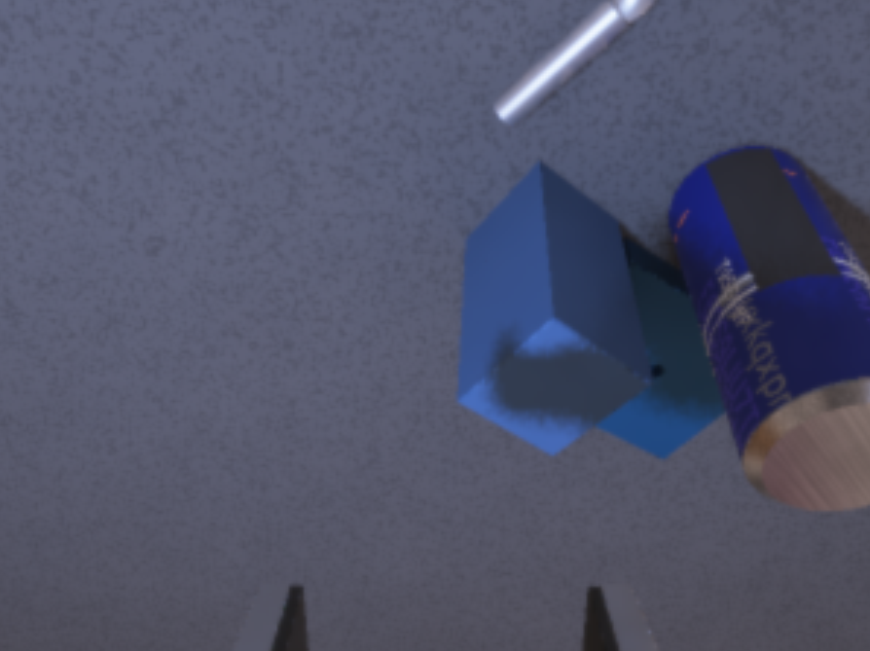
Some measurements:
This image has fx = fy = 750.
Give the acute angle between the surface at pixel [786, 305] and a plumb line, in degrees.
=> 0
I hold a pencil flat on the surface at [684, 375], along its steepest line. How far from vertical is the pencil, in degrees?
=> 90
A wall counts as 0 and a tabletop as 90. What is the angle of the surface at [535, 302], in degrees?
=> 0
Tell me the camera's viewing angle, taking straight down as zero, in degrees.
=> 40
